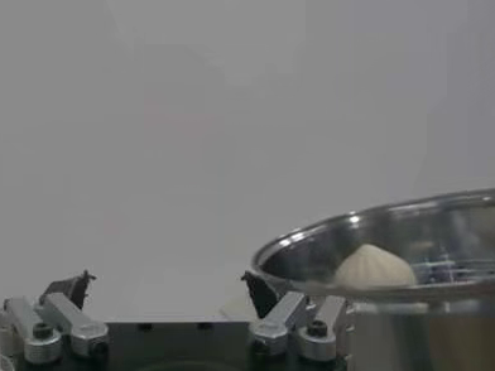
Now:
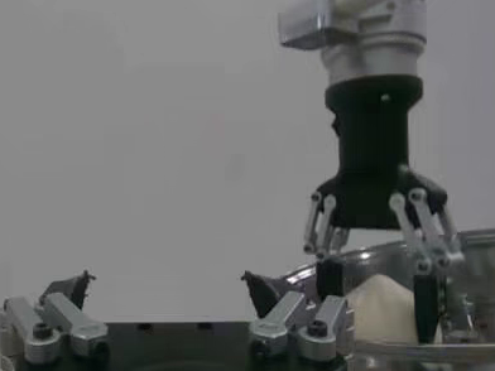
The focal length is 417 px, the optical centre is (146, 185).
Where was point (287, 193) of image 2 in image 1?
[279, 165]
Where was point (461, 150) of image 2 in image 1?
[449, 121]
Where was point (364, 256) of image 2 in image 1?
[354, 220]
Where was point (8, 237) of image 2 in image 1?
[6, 211]
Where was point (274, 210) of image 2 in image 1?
[267, 181]
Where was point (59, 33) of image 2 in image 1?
[53, 7]
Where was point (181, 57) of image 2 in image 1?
[174, 30]
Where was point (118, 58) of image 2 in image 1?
[112, 32]
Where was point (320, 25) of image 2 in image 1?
moved
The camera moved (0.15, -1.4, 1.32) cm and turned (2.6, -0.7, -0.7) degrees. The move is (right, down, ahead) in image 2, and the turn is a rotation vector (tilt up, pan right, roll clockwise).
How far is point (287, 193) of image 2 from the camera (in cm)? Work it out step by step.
Same point in image 1: (279, 165)
Lens distortion: small
With the camera's turn undone = (279, 165) rotated by (-2.6, 0.7, 0.7) degrees = (285, 186)
Disparity in y = 186 - 193 = -7 px, too small to triangulate
Depth by eye ≈ 69.2 cm
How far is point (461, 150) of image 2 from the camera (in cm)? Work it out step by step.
Same point in image 1: (449, 121)
Lens distortion: small
With the camera's turn undone = (449, 121) rotated by (-2.6, 0.7, 0.7) degrees = (456, 143)
Disparity in y = 143 - 150 = -7 px, too small to triangulate
Depth by eye ≈ 70.3 cm
